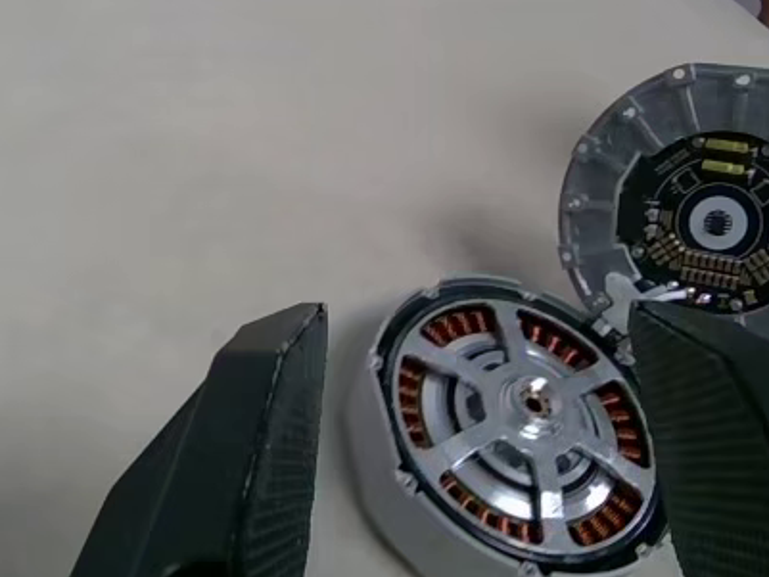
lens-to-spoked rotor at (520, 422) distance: 7.3 inches.
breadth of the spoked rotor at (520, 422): 2.8 inches.
